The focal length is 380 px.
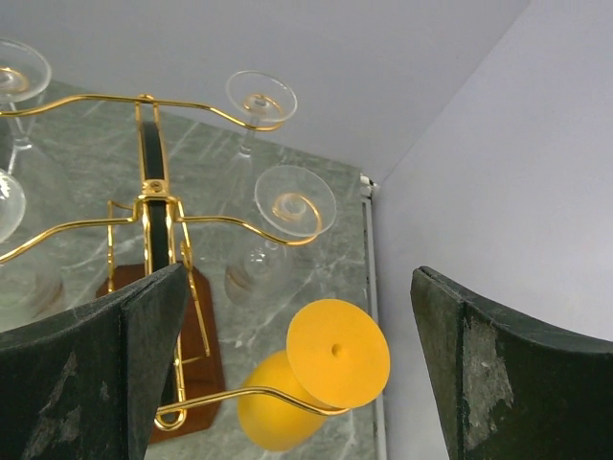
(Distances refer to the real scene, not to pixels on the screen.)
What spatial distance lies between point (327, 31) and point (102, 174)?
0.392 meters

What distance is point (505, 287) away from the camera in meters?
0.414

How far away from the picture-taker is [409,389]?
0.528 meters

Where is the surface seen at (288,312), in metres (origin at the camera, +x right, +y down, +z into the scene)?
(-0.036, 0.125, 0.551)

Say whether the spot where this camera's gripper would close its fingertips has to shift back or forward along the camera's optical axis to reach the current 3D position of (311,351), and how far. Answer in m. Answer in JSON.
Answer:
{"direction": "forward", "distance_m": 0.101}

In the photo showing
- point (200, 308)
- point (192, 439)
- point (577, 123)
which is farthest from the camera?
point (200, 308)

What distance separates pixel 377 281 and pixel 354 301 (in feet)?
0.341

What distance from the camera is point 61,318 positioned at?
0.303 feet

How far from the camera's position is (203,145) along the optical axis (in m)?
0.658

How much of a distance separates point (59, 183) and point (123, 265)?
0.531ft

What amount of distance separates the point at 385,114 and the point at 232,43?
10.67 inches

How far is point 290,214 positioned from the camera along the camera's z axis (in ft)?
0.995

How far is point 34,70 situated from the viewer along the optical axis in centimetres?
29.1

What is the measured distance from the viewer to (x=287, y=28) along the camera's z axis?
0.533 m

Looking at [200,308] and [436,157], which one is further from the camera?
[436,157]

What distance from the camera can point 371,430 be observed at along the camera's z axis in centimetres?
50.5

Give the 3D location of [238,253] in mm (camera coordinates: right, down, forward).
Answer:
(-76, 27, 386)

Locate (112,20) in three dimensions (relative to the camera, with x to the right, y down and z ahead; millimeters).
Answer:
(-289, -297, 535)

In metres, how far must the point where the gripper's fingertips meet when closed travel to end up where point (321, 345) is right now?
0.124

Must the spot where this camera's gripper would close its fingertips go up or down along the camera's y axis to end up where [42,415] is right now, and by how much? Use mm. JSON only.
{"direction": "down", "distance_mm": 19}

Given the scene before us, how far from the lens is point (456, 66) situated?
1.821 ft

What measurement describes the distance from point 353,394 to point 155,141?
227 millimetres

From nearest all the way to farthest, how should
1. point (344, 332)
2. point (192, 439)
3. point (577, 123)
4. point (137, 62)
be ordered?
point (344, 332), point (577, 123), point (192, 439), point (137, 62)

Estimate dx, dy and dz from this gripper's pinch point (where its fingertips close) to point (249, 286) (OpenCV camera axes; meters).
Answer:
(-0.062, 0.043, 0.234)

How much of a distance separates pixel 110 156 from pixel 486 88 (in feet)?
1.855

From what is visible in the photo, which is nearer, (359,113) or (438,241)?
(438,241)

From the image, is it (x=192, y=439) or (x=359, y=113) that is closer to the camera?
(x=192, y=439)
